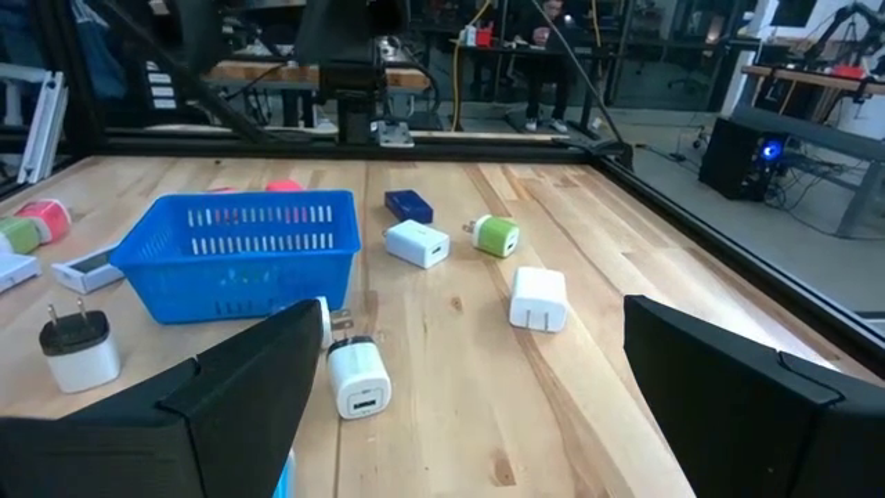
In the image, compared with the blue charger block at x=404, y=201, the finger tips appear lower.
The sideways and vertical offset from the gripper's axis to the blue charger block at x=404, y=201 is 2.0 inches to the left and 2.9 inches down.
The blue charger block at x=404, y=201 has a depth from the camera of 19.3 inches.
